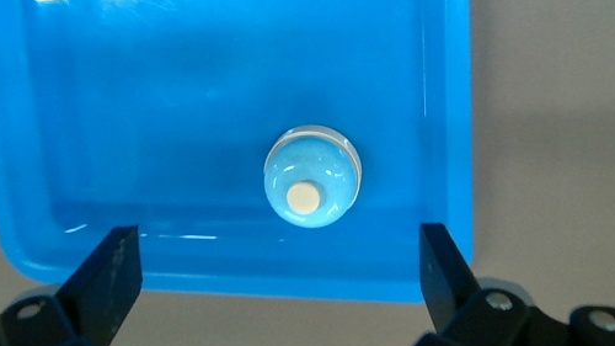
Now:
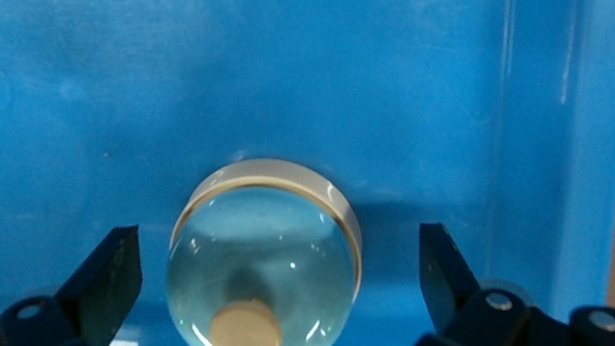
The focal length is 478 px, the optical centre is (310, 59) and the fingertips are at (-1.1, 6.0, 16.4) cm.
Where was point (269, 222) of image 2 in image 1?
[314, 150]
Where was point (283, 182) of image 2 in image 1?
[321, 134]
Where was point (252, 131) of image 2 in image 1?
[304, 111]
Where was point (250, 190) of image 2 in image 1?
[305, 137]
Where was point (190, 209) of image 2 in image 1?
[275, 148]
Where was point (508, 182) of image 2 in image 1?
[427, 133]
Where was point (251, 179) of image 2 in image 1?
[305, 133]
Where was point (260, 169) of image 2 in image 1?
[309, 128]
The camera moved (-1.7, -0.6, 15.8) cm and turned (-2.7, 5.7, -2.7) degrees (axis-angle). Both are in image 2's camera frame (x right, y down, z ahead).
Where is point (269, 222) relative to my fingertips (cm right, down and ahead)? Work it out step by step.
Match in image 1: (314, 150)
Lens distortion: small
Corrected for the turn = (314, 150) rotated by (2.7, -5.7, 2.7) degrees = (263, 126)
Disparity in y = 126 - 222 = -96 px
Pixels from centre = 126 - 59 = 67 px
Depth = (focal length × move down - pixels from centre × move ahead) / disparity = (478 × (-0.6) - 67 × 15.8) / (-96) = (-286.8 - 1058.6) / (-96) = -1345.4 / (-96) = 14.0 cm
Right of the camera = (x - centre x) × depth / focal length = (269 - 310) × 14.0 / 478 = -1.2 cm
Down from the camera = (y - centre y) × depth / focal length = (222 - 59) × 14.0 / 478 = 4.8 cm
From the fingertips = (right, down, depth) - fingertips = (-1.2, 4.8, 14.0) - (-1.1, 6.0, 16.4) = (-0.1, -1.2, -2.4) cm
Between the fingers? maybe
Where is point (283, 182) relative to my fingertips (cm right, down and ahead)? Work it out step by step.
Match in image 1: (321, 134)
Lens distortion: small
Corrected for the turn = (321, 134) rotated by (2.7, -5.7, 2.7) degrees = (270, 111)
Disparity in y = 111 - 182 = -71 px
Pixels from centre = 111 - 59 = 52 px
Depth = (focal length × move down - pixels from centre × move ahead) / disparity = (478 × (-0.6) - 52 × 15.8) / (-71) = (-286.8 - 821.6) / (-71) = -1108.4 / (-71) = 15.6 cm
Right of the camera = (x - centre x) × depth / focal length = (283 - 310) × 15.6 / 478 = -0.9 cm
Down from the camera = (y - centre y) × depth / focal length = (182 - 59) × 15.6 / 478 = 4.0 cm
From the fingertips = (right, down, depth) - fingertips = (-0.9, 4.0, 15.6) - (-1.1, 6.0, 16.4) = (0.2, -2.0, -0.8) cm
Between the fingers? no
